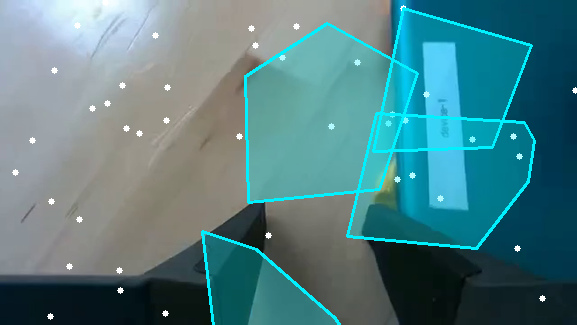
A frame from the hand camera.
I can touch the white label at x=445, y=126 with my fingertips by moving 4 centimetres right, 3 centimetres up and 0 centimetres back.
